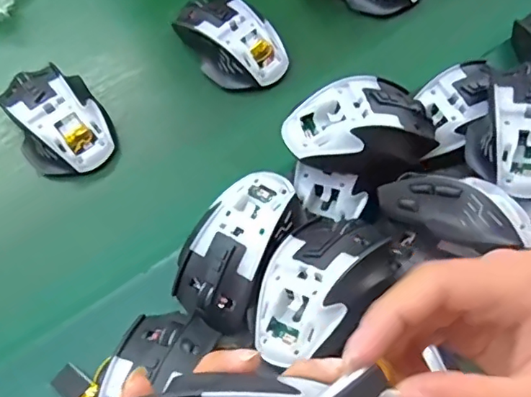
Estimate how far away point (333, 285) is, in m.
0.33
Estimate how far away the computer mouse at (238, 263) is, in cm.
38.3
